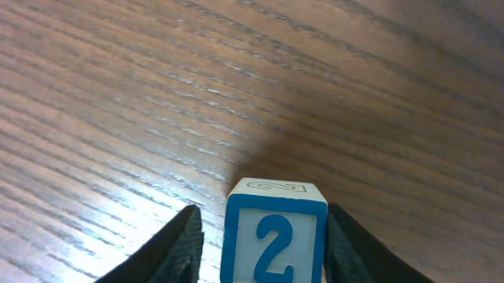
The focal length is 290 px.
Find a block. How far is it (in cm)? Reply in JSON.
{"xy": [276, 209], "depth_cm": 8.5}
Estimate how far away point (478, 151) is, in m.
0.112
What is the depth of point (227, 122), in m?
0.117
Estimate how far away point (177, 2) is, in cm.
12.1
